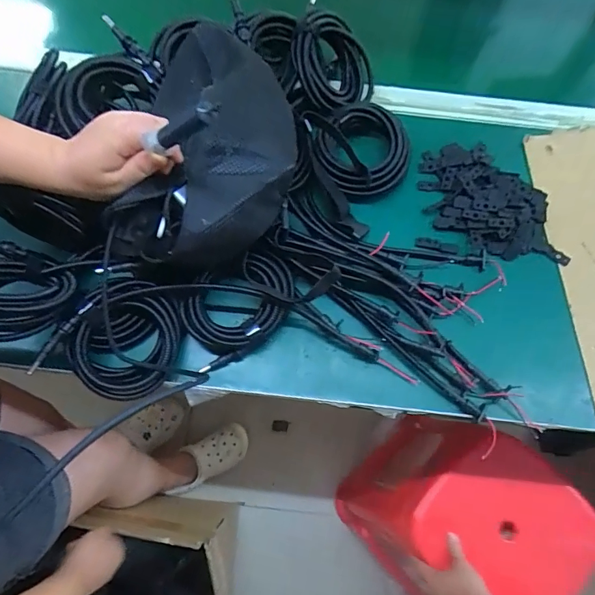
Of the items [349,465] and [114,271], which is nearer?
[114,271]

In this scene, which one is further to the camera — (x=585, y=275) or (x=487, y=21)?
(x=487, y=21)

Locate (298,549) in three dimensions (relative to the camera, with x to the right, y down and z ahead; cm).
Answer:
(0.3, 63.9, 103.1)

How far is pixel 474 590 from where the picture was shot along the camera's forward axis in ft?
1.781

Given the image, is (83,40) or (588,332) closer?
(588,332)

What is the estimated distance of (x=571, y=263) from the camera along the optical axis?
20.75 inches

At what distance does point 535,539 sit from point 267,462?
65.8cm

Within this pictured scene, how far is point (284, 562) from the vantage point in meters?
1.025

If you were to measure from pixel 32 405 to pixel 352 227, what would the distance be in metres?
0.590

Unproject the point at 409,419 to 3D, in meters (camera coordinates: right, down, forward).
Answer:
(0.280, 0.308, 1.047)

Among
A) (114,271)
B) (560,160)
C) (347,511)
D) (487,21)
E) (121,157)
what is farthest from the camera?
(347,511)

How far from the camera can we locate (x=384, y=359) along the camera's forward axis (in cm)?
48.0

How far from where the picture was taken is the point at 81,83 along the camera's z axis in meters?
0.481

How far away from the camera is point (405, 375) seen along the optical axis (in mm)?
476

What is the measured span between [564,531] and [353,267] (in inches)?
21.69

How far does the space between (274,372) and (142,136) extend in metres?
0.267

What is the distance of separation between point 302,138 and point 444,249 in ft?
0.716

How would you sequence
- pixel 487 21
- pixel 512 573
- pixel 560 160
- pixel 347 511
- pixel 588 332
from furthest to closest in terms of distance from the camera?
pixel 347 511 → pixel 487 21 → pixel 512 573 → pixel 560 160 → pixel 588 332

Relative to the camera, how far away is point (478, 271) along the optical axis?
518 mm

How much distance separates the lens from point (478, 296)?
51.2cm

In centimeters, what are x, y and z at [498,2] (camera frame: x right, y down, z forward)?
(32.4, -47.0, 73.1)

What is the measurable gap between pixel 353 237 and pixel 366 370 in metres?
0.162

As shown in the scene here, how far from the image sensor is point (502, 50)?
0.884m
